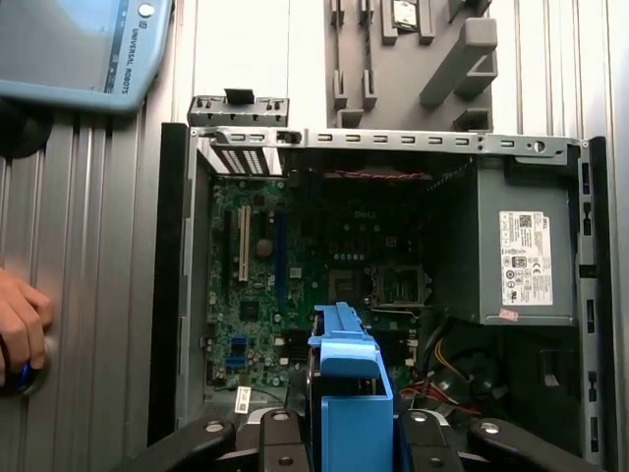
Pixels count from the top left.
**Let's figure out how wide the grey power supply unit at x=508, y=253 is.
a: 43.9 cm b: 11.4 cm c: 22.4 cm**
b

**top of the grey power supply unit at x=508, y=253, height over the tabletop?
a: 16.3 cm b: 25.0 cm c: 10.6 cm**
a

